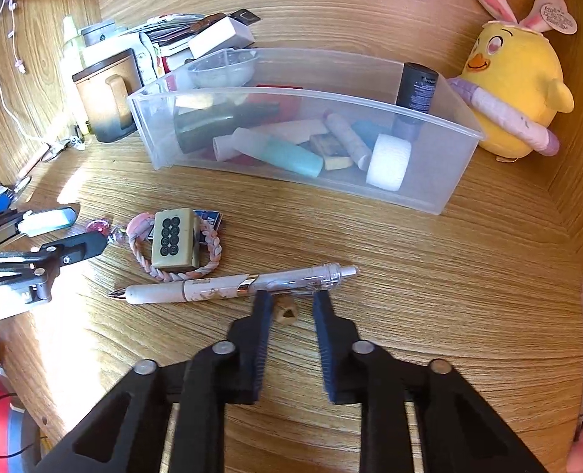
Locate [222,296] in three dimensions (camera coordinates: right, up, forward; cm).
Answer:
(-3.6, -3.1, 12.8)

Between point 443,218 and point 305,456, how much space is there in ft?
0.575

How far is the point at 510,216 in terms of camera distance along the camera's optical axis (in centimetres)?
16.8

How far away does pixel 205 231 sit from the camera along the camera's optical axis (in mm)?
150

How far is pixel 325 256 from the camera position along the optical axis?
0.150 m

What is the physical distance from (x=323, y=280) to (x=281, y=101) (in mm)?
105

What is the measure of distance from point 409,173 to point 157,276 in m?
0.170

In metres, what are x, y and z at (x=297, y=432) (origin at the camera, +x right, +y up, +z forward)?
(0.003, -0.086, 0.089)

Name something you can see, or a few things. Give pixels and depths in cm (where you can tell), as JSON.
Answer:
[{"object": "small tan bead", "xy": [287, 313], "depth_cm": 12.6}, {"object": "clear plastic bin", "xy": [429, 174]}, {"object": "mahjong tile", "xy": [172, 237], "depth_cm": 13.4}, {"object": "white pen", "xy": [227, 286], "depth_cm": 12.8}, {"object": "yellow chick plush", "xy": [510, 98]}]

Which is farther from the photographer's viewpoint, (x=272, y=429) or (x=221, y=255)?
(x=221, y=255)

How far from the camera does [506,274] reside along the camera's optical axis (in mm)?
133

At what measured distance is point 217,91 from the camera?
140mm

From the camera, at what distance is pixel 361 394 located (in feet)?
0.208

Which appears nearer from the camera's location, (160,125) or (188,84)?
(160,125)

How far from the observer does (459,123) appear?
0.465 ft

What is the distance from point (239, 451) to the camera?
0.271ft

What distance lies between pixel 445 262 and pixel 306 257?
0.091m

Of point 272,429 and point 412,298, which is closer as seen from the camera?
point 272,429
